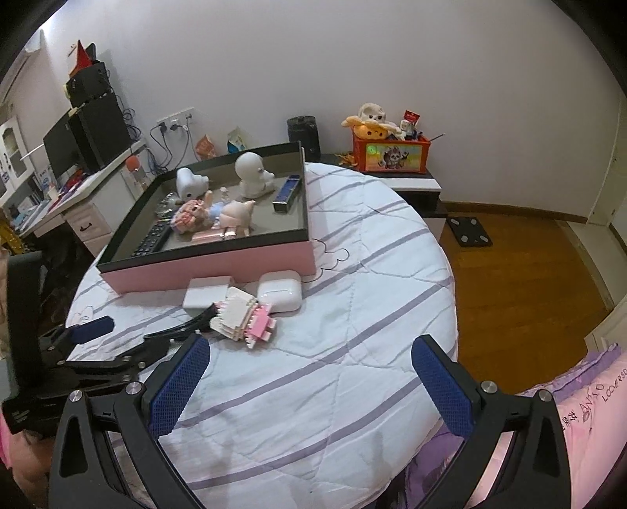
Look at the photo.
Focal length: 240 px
> please estimate depth for the white earbud case at (280, 292)
Answer in a sentence.
I'd say 21.9 centimetres.
> From the camera, how far is the white striped quilt at (353, 333)? Tell me briefly.
Depth: 20.0 centimetres.
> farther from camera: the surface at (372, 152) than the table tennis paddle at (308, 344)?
I can't see the table tennis paddle here.
> Give the pixel coordinates of a white box.
(206, 294)
